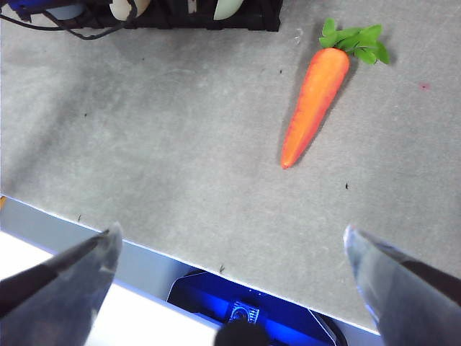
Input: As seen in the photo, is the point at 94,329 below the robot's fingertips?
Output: Yes
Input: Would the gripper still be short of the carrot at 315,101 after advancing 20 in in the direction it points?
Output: No
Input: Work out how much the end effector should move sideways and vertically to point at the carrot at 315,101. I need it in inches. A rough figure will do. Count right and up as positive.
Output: 3, 1
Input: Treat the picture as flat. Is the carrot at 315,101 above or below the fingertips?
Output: Above
